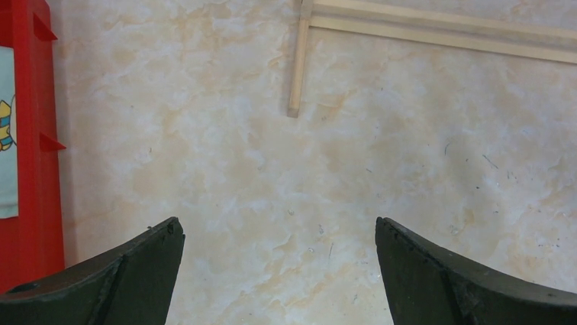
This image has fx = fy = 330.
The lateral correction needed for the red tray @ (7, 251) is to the left.
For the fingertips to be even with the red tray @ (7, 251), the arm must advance 8.4 centimetres.
